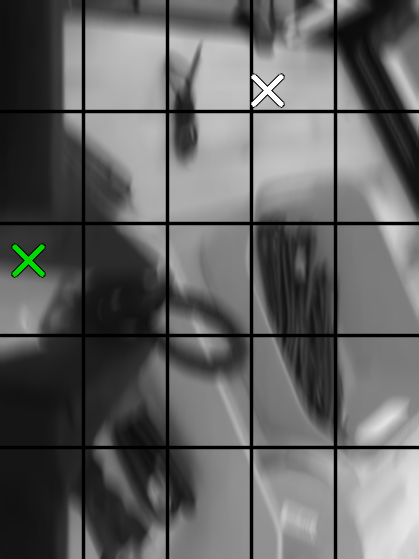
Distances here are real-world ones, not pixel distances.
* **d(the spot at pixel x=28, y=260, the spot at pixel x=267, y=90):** 42 cm.
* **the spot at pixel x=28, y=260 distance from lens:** 7 cm.
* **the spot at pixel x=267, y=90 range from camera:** 42 cm.
